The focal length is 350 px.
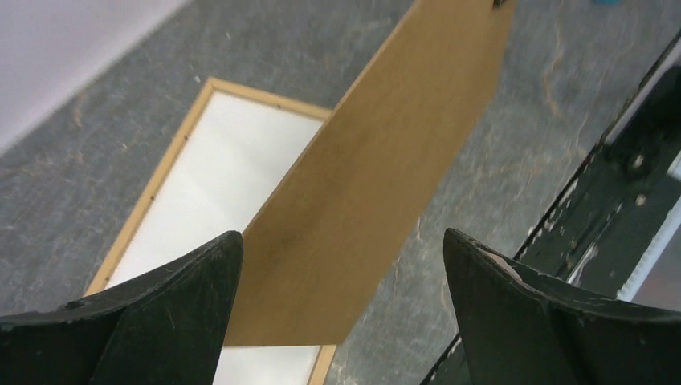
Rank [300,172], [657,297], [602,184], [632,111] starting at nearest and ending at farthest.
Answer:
1. [300,172]
2. [657,297]
3. [602,184]
4. [632,111]

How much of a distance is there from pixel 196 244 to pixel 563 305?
1.594 feet

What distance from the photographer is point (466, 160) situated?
0.494 metres

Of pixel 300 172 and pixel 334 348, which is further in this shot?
pixel 334 348

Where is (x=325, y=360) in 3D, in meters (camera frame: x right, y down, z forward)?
(-0.025, 0.201, 0.416)

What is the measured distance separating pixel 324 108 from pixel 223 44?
226mm

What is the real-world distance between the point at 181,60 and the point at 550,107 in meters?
0.600

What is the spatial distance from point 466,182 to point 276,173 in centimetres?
27.1

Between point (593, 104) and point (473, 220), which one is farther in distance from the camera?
point (593, 104)

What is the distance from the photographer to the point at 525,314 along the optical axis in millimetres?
80

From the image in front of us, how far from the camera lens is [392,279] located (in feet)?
1.471

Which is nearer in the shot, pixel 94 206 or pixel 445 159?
pixel 445 159

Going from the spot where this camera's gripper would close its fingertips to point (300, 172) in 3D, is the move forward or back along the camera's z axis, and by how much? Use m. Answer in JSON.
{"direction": "forward", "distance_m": 0.048}

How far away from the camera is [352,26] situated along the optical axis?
1.933 feet

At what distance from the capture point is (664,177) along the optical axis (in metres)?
0.460

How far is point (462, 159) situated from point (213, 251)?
1.438ft

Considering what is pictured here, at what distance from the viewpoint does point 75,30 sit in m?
0.555

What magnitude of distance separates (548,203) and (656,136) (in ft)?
0.587

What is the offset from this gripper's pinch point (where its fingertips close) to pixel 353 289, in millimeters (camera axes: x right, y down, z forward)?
(10, 85, 224)

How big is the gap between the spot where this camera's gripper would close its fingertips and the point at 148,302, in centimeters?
8.3

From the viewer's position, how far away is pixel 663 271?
1.388ft

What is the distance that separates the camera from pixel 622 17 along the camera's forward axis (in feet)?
1.819

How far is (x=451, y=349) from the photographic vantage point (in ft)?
1.361

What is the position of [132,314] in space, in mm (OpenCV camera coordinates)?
(-45, 25, 72)

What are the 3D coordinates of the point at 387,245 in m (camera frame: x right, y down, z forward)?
(0.048, 0.061, 0.406)

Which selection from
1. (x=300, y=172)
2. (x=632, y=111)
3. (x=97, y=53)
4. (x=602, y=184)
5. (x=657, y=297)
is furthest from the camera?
(x=97, y=53)

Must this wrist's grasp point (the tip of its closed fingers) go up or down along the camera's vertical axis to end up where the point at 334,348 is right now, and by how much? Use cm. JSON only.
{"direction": "down", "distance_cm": 17.0}
